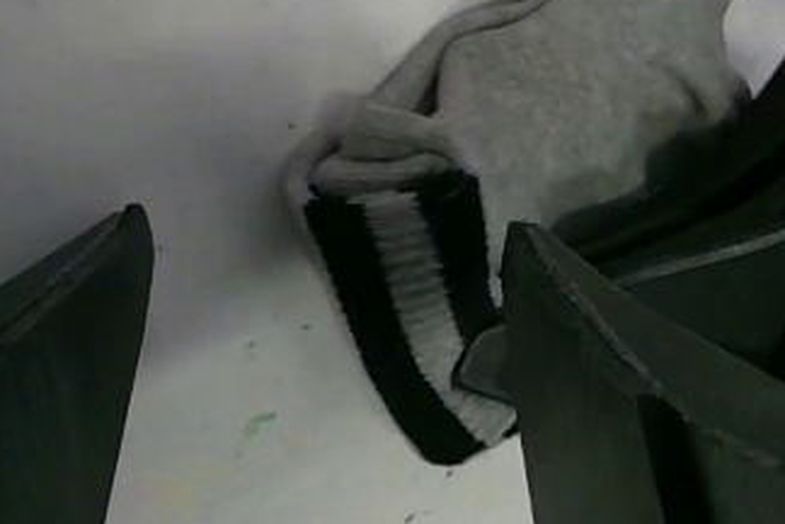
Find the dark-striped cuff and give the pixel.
(x=410, y=309)
